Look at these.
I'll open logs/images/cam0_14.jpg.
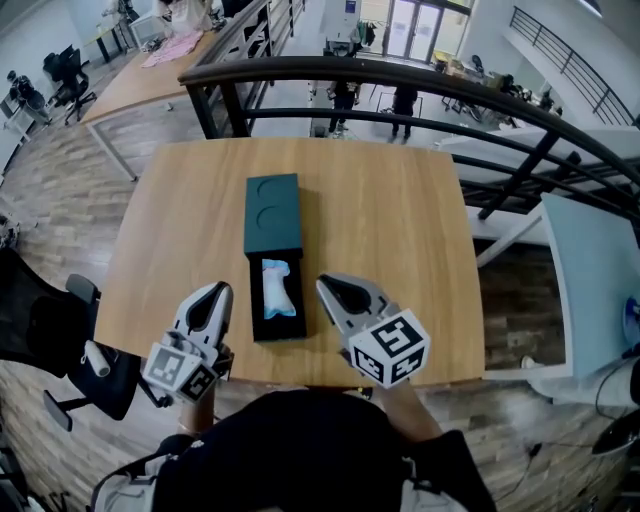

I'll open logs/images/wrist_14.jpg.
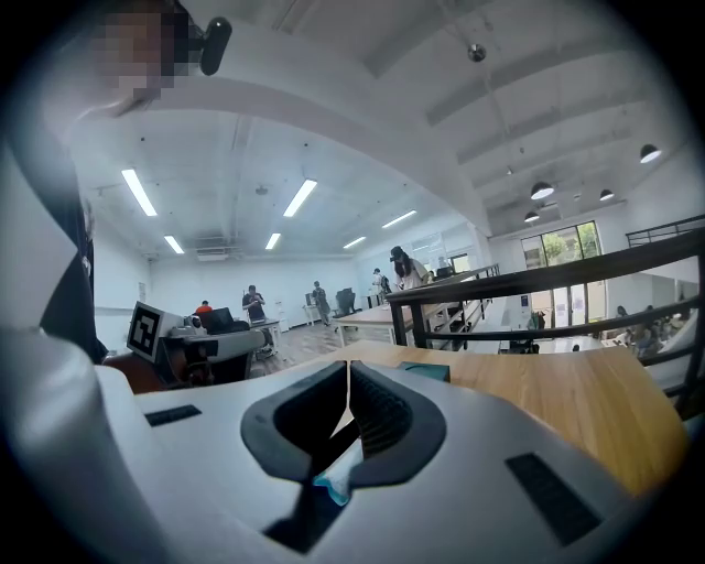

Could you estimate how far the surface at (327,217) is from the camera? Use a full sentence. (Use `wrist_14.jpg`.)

The distance between the camera and the surface at (327,217) comes out to 5.65 meters.

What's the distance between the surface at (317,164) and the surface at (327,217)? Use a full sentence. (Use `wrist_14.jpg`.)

The vector from the surface at (317,164) to the surface at (327,217) has a length of 2.53 meters.

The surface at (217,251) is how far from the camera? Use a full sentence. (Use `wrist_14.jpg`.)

The camera sees the surface at (217,251) at a depth of 4.72 meters.

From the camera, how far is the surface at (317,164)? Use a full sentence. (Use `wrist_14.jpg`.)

Looking through the camera, the surface at (317,164) is about 3.13 meters away.

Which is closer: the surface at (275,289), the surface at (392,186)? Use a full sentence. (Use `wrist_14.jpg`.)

Checking the surface at (275,289) against the surface at (392,186), the one with less depth is the surface at (392,186).

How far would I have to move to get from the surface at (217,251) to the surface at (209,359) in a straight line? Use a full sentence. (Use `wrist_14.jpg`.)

The direct distance between the surface at (217,251) and the surface at (209,359) works out to 6.38 meters.

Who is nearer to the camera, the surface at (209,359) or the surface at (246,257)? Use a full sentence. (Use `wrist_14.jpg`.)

Comparing the surface at (209,359) with the surface at (246,257), the nearer to the camera is the surface at (209,359).

